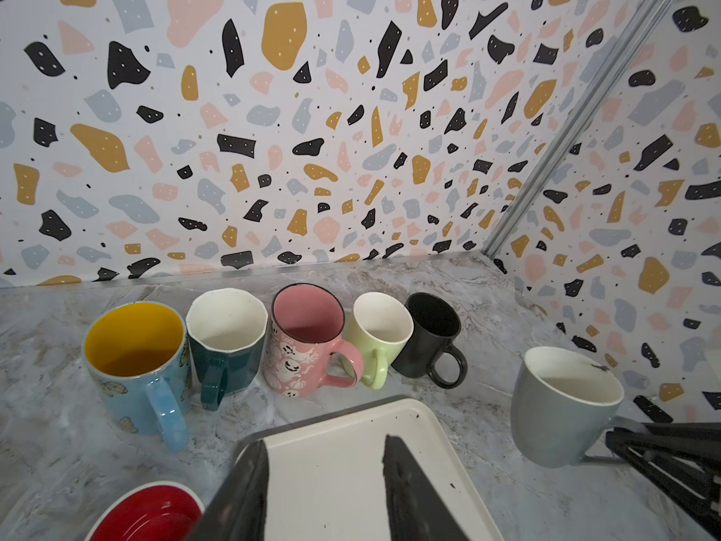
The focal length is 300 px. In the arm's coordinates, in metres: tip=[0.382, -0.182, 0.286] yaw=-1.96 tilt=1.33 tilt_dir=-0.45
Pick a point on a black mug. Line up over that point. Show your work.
Black mug: at (433, 314)
Going straight down, the gripper lands: below the image
Gap right in the image: about 0.221 m
Gap up in the image: about 0.288 m
Image right, in the arm's axes = (cos(yaw), sin(yaw)) = (cos(-1.96), sin(-1.96)) = (-0.379, -0.925)
Image up, in the arm's axes = (-sin(yaw), cos(yaw)) = (0.925, -0.379)
Move = gap right * image right + gap up * image up = 0.221 * (-0.379, -0.925) + 0.288 * (0.925, -0.379) = (0.183, -0.314) m
New position = tip + move = (0.382, -0.182) + (0.183, -0.314) = (0.565, -0.496) m
Length of the move = sqrt(0.183^2 + (-0.314)^2) = 0.363 m
Lined up before moving (within 0.02 m)? 0.363 >= 0.02, so no
